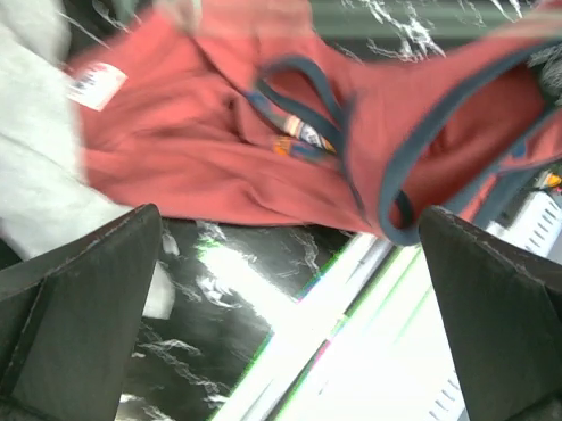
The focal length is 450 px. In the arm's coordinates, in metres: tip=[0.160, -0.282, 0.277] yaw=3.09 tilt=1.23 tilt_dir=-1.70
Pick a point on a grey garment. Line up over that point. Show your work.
Grey garment: pixel (8, 165)
Going straight down, the gripper lands at: (229, 281)
Error right in the picture ≈ -0.173 m
Error up in the picture ≈ 0.072 m
Picture right, in the arm's axes = (cos(yaw), sin(yaw)) = (cos(3.09), sin(3.09)) = (-0.999, 0.052)
Picture up, in the arm's axes = (-sin(yaw), cos(yaw)) = (-0.052, -0.999)
Move = error right × picture right + error up × picture up = -0.173 × (-0.999, 0.052) + 0.072 × (-0.052, -0.999) = (0.169, -0.081) m
New position = tip + move = (0.160, -0.282) + (0.169, -0.081) = (0.329, -0.363) m
Length of the move = √(0.169² + (-0.081)²) = 0.187 m
Lined up to begin with (within 0.02 m)? 0.187 ≥ 0.02, so no
